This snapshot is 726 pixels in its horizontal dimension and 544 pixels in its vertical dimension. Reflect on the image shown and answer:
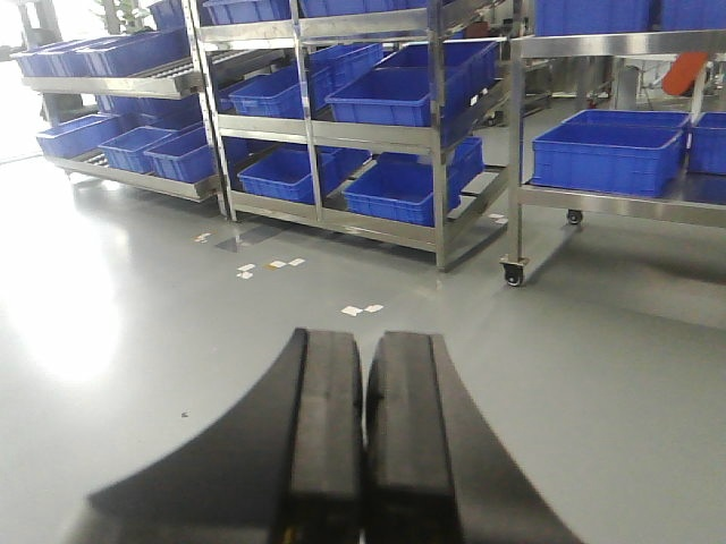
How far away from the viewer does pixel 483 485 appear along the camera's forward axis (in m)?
0.073

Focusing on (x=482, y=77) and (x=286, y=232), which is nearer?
(x=482, y=77)

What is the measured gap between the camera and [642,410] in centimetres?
138.7

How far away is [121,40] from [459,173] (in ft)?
6.830

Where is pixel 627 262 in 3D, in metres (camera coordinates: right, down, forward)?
(1.050, 0.060, 2.109)

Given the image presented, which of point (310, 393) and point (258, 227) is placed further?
point (258, 227)

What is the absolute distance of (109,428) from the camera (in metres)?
1.489

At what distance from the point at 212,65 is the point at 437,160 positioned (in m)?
1.226

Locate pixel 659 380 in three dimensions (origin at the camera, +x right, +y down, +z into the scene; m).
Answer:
(0.823, 0.354, 1.486)

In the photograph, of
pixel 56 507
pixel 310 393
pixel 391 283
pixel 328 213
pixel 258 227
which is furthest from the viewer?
pixel 258 227

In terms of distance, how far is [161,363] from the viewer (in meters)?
1.750

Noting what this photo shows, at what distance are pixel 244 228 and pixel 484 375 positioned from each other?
1.560 m

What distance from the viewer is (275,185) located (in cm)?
255.1

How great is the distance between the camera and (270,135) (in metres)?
2.453

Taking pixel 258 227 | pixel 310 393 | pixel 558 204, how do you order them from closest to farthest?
pixel 310 393, pixel 558 204, pixel 258 227

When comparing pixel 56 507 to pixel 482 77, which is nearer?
pixel 56 507

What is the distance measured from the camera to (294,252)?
2.449 metres

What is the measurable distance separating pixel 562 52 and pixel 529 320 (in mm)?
828

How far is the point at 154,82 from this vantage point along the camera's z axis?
2.686 meters

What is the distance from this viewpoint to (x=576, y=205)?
5.914ft

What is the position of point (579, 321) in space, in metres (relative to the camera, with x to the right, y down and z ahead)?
(0.730, 0.237, 1.773)

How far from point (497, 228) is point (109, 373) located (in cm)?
167.1

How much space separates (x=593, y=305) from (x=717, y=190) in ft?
1.653
